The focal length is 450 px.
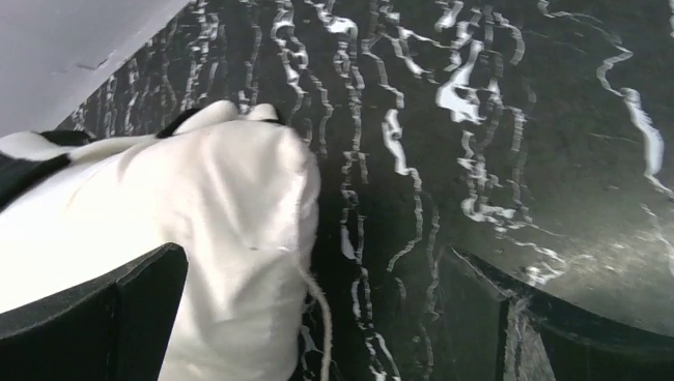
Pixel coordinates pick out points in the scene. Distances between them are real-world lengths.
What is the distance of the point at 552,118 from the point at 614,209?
6.3 centimetres

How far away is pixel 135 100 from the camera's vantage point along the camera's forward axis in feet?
1.96

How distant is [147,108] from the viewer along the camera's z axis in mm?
573

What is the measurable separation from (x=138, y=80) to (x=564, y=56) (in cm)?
53.1

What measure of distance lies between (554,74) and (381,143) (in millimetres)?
123

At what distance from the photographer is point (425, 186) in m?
0.31

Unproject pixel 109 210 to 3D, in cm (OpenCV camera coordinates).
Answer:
(-13.2, 1.2, 25.8)

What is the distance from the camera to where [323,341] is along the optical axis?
0.33 m

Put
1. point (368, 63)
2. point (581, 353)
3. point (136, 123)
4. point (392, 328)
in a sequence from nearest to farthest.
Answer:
1. point (581, 353)
2. point (392, 328)
3. point (368, 63)
4. point (136, 123)

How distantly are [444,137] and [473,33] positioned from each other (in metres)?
0.07

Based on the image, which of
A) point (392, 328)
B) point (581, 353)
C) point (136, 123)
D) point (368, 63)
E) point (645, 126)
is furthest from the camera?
point (136, 123)

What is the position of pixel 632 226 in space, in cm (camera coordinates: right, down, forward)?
(15.1, 1.8, 22.9)

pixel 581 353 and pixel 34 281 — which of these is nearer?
pixel 581 353

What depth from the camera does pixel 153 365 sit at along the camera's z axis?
4.71 inches

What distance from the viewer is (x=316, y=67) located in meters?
0.40

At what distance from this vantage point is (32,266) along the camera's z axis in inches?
10.53

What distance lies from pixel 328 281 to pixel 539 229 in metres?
0.16

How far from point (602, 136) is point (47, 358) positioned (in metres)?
0.27

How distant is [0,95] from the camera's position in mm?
719

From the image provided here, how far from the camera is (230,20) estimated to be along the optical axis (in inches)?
19.50

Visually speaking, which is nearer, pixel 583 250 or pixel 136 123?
pixel 583 250

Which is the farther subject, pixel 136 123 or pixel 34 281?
pixel 136 123

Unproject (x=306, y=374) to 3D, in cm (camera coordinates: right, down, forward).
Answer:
(-2.3, 14.0, 33.7)
